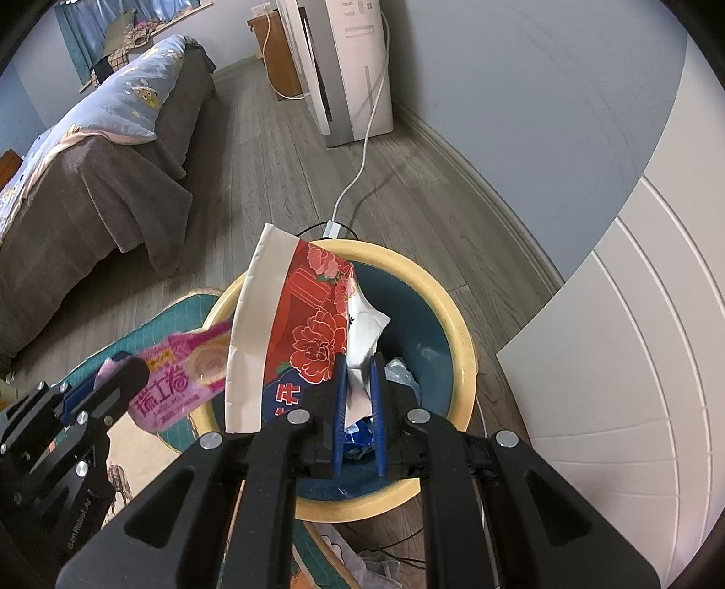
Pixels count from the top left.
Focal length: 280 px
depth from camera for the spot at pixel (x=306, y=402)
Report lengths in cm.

Maybe 8.8 centimeters.

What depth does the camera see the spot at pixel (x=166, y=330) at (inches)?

11.3 inches or so.

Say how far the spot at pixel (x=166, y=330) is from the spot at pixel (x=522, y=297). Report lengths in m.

Around 0.613 meters, point to point.

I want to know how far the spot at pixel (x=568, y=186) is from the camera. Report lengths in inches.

The spot at pixel (x=568, y=186) sits about 13.2 inches away.

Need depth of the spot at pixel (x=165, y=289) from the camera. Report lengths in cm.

Depth: 64.0 centimeters.

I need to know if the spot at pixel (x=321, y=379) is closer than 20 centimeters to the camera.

Yes.

